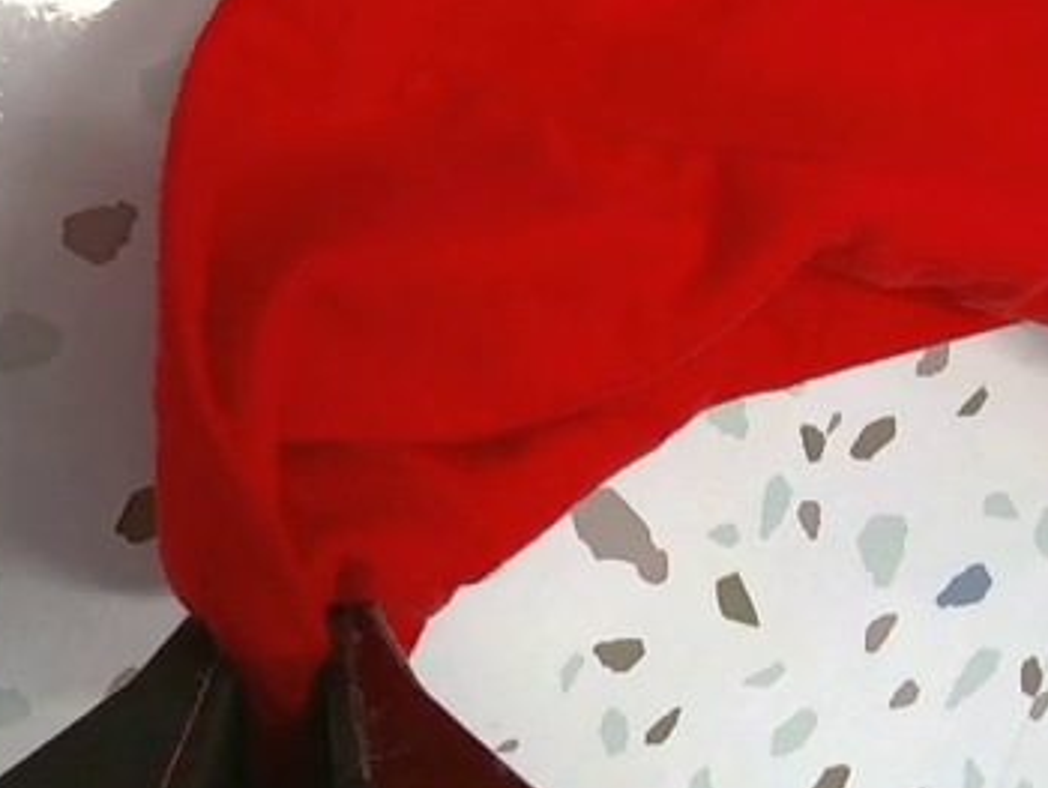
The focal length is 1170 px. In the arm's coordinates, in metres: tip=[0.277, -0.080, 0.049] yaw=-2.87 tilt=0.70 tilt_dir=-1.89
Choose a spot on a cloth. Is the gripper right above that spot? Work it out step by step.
Cloth: pixel (720, 43)
Going straight down, the gripper lands at: (189, 503)
Error right in the picture ≈ 0.090 m
Error up in the picture ≈ 0.070 m
Picture right, in the arm's axes = (cos(yaw), sin(yaw)) = (cos(-2.87), sin(-2.87)) = (-0.963, -0.268)
Picture up, in the arm's axes = (-sin(yaw), cos(yaw)) = (0.268, -0.963)
Move = error right × picture right + error up × picture up = 0.090 × (-0.963, -0.268) + 0.070 × (0.268, -0.963) = (-0.068, -0.092) m
Goal = tip + move = (0.277, -0.080) + (-0.068, -0.092) = (0.209, -0.172) m
Length of the move = √((-0.068)² + (-0.092)²) = 0.114 m
Lined up (within 0.02 m)? 0.114 ≥ 0.02, so no
